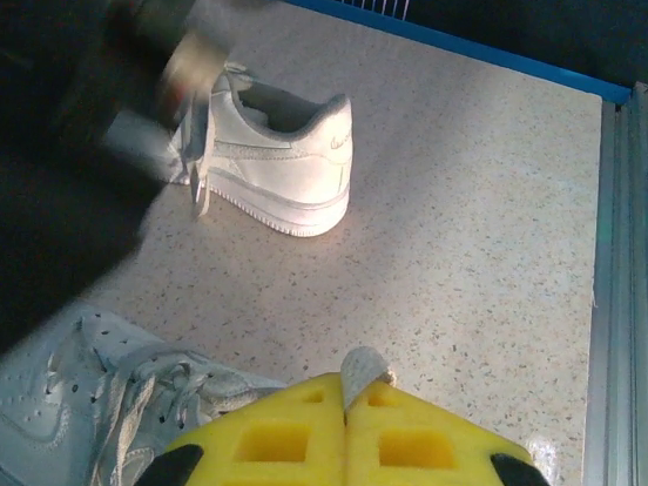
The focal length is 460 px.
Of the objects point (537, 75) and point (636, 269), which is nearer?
point (636, 269)

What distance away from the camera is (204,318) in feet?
1.101

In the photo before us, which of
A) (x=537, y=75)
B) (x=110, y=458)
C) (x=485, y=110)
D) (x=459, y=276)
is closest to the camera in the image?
(x=110, y=458)

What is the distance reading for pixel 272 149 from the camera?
0.336 m

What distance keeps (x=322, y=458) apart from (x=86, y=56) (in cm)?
7.0

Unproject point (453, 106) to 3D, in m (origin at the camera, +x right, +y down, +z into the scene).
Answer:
(0.162, -0.170, 0.560)

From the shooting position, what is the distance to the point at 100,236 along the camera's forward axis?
0.258 feet

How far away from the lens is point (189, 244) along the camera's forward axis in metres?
0.380

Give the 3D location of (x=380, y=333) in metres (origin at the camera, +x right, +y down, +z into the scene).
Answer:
(0.042, 0.067, 0.339)

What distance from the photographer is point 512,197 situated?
1.485 feet

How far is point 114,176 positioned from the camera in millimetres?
81

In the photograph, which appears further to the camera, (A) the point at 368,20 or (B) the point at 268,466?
(A) the point at 368,20

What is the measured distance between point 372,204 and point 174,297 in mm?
194

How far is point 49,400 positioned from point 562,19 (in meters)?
0.747

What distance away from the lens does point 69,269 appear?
78 mm

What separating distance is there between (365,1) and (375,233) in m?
0.521

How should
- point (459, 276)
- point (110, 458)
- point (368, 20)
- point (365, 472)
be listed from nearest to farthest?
1. point (365, 472)
2. point (110, 458)
3. point (459, 276)
4. point (368, 20)

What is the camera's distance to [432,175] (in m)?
0.466

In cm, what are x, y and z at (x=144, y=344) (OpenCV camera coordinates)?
(-9.1, 5.2, 23.7)

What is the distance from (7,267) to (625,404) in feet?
1.230

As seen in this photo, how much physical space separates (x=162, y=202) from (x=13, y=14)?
0.359 metres

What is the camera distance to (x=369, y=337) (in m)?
0.336
